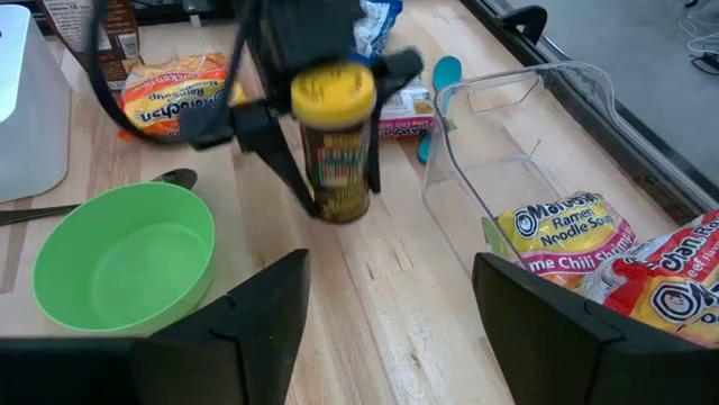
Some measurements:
Prompt: From this vantage point, how far off is pixel (91, 266)?
Response: Approximately 11.4 inches

Prompt: how far apart pixel (376, 252) and pixel (18, 38)
Response: Approximately 15.4 inches

Prompt: Guess how far pixel (429, 168) is from the lens.
Response: Approximately 14.9 inches

Prompt: I'd like the distance from the camera to pixel (376, 252).
Response: Approximately 12.7 inches

Prompt: closer to camera: pixel (428, 79) or pixel (470, 176)?
Response: Pixel (470, 176)

Prompt: Pick the farther one: pixel (344, 79) or pixel (18, 38).
Response: Pixel (18, 38)

